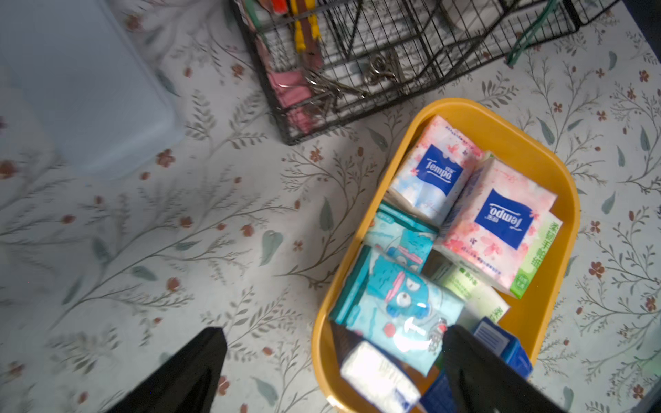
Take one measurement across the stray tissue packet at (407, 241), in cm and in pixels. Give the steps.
Actual size ~ 4.9 cm
Endpoints: (371, 223), (429, 252)
Size in pixels = sqrt((429 - 371)**2 + (252 - 223)**2) = 65 px
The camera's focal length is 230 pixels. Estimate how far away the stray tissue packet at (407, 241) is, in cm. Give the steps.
Depth = focal length * actual size / size in pixels = 230 * 4.9 / 65 = 17.3 cm
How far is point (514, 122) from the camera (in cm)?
27.2
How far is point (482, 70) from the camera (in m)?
0.274
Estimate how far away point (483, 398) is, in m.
0.073
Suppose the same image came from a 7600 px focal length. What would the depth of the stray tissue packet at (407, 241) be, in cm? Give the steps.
Depth = focal length * actual size / size in pixels = 7600 * 4.9 / 65 = 572.9 cm
